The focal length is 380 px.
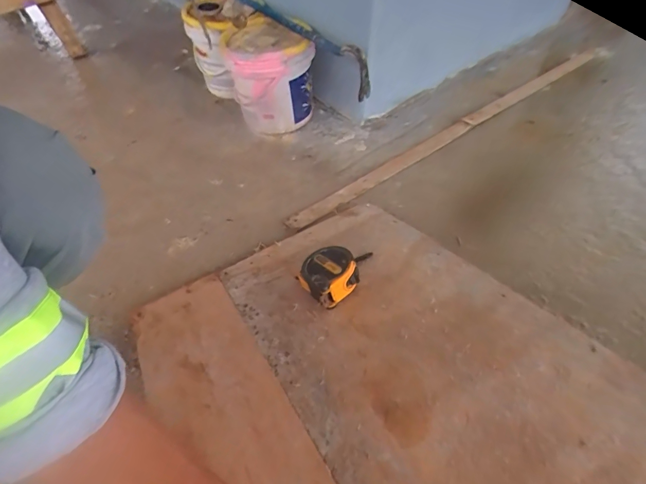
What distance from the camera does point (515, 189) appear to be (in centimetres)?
82.1

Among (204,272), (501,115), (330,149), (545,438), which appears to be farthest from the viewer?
(501,115)

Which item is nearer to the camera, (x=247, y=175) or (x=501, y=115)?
(x=247, y=175)

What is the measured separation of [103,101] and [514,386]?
1.17 meters

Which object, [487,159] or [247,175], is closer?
[247,175]

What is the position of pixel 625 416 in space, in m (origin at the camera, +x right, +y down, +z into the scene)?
(0.279, 0.162, 0.348)

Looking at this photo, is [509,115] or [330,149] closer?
[330,149]

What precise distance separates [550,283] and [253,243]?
520 millimetres

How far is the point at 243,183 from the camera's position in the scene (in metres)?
0.79

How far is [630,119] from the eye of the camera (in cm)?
96.0

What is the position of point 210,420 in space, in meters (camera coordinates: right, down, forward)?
(-0.125, 0.198, 0.419)

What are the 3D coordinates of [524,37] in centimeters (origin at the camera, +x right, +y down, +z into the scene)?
(64.7, -65.5, 120.6)

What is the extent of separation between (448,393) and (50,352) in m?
0.35

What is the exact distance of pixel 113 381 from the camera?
264mm

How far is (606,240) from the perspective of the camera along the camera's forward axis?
69.8cm

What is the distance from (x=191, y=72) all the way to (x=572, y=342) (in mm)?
1096

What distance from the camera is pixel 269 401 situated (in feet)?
1.37

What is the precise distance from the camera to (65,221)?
0.905 feet

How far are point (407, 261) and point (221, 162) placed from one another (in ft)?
1.59

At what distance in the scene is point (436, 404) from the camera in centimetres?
38.7

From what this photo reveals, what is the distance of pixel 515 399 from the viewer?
0.38 meters

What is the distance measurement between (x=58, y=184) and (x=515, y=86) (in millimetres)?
1121

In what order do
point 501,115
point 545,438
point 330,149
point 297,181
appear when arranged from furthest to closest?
point 501,115, point 330,149, point 297,181, point 545,438
